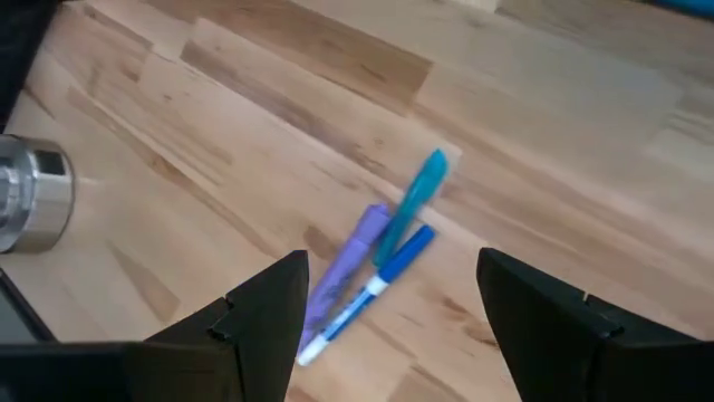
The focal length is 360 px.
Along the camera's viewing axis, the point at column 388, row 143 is 255 millimeters out.
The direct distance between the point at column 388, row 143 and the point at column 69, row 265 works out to 367 millimeters.
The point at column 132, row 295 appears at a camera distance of 339 millimeters.
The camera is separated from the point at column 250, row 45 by 308 millimeters.
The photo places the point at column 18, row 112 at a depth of 432 millimeters.
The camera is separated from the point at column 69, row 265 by 377 millimeters.
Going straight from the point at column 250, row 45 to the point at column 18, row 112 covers 345 millimeters.
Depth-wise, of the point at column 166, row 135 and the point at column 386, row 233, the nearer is the point at column 386, row 233.
